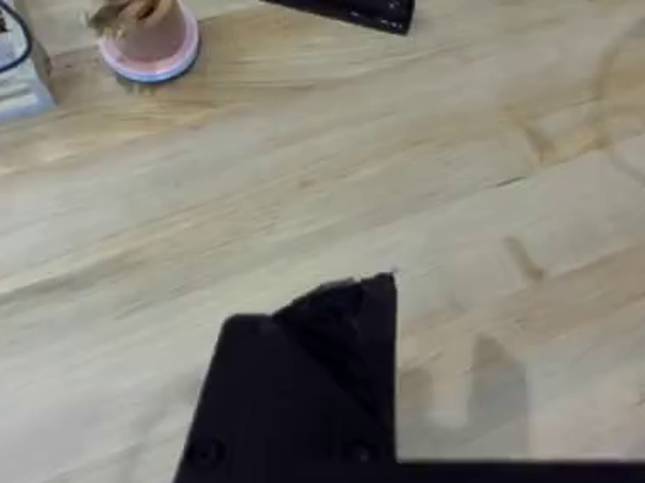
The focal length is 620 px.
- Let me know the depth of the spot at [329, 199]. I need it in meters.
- Somewhere near 0.514 meters.
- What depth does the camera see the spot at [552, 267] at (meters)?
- About 0.504 meters.
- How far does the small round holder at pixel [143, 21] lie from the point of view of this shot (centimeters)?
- The small round holder at pixel [143, 21] sits about 47.2 centimeters away.
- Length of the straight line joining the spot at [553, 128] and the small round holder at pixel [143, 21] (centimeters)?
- The distance is about 35.0 centimeters.
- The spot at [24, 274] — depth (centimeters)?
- 48.9 centimeters, roughly.
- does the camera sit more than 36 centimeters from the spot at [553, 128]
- yes
